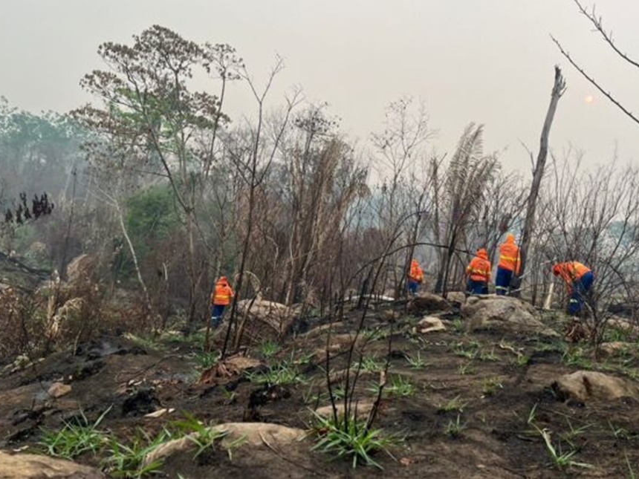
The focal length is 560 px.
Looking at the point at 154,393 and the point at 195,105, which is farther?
the point at 195,105

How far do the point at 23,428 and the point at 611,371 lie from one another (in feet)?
15.0

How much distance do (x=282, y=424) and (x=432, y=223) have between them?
8917 mm

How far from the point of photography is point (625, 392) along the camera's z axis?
371 cm

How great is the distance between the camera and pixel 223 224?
23.1 feet

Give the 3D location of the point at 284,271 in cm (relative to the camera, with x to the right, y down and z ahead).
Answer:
(-54, 50, 877)

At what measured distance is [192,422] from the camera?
2630 millimetres

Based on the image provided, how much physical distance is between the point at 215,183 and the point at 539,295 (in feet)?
29.7

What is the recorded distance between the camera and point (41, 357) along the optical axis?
863cm

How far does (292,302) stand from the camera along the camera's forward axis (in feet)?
26.2

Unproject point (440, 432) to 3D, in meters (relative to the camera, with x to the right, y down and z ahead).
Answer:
(0.67, 1.07, 3.07)

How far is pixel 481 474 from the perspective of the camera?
2567mm

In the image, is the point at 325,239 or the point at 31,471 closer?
the point at 31,471

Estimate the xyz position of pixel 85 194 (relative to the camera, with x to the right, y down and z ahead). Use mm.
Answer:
(-24422, -4668, 60330)

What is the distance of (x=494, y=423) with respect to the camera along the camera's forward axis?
3288mm

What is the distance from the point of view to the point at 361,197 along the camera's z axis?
9660 mm

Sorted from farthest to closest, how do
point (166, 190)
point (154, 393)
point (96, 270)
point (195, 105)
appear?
1. point (166, 190)
2. point (195, 105)
3. point (96, 270)
4. point (154, 393)

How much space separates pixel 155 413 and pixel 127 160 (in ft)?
73.1

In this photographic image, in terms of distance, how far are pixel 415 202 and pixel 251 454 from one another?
30.8 feet

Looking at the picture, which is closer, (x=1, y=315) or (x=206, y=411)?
(x=206, y=411)

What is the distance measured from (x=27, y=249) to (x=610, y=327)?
34.6 metres

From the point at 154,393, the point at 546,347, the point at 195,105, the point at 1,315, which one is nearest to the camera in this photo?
the point at 154,393

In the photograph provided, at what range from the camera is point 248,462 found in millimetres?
2501
